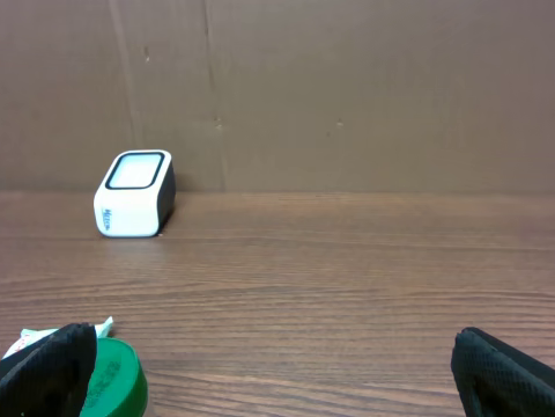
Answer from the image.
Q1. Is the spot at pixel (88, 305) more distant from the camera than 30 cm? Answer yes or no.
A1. yes

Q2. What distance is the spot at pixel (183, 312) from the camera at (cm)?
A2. 37.7 cm

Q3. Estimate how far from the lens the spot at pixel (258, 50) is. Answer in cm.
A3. 54.8 cm

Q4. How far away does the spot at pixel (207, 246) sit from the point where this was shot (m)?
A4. 0.492 m

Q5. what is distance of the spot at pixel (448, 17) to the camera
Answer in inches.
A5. 19.6 in

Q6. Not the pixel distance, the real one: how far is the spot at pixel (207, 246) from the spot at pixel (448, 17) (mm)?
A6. 442 mm

